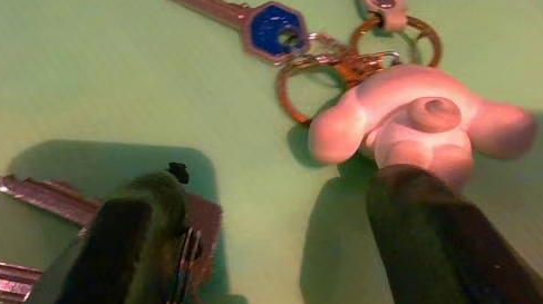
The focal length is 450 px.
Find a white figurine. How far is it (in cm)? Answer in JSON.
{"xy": [410, 114], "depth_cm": 11.5}
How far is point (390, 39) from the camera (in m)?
0.16
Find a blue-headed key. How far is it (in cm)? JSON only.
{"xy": [274, 35], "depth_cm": 14.6}
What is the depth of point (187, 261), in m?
0.10
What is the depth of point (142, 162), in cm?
12.1
